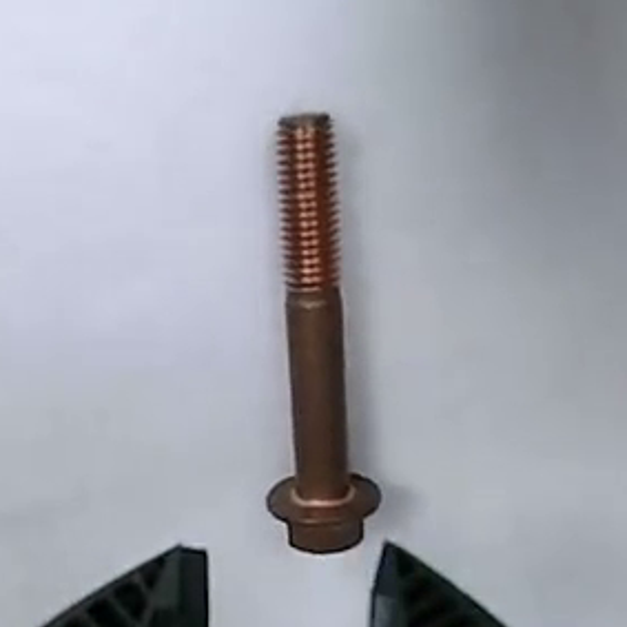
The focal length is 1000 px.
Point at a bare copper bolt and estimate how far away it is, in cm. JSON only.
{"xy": [317, 331], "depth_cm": 16.5}
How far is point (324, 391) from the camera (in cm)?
17.0
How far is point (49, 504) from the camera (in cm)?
19.1
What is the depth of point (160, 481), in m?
0.190
